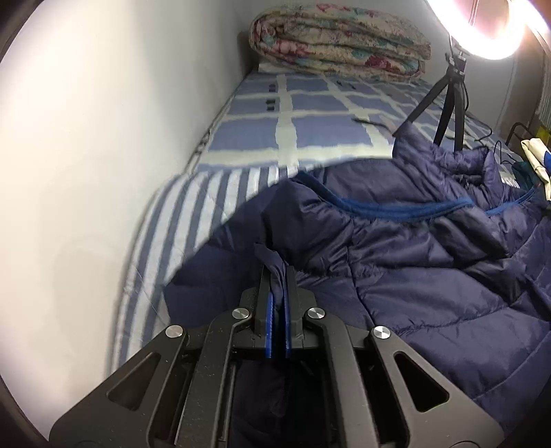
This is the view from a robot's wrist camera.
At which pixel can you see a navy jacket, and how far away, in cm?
(413, 269), 13.9 centimeters
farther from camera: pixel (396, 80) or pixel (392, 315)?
pixel (396, 80)
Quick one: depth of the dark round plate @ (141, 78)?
The camera can't see the dark round plate from here.
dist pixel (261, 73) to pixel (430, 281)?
81.4 centimeters
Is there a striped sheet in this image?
yes
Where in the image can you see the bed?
(310, 114)
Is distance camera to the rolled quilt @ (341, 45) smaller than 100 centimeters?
yes
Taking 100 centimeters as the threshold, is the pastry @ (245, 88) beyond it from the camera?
The camera can't see the pastry from here.
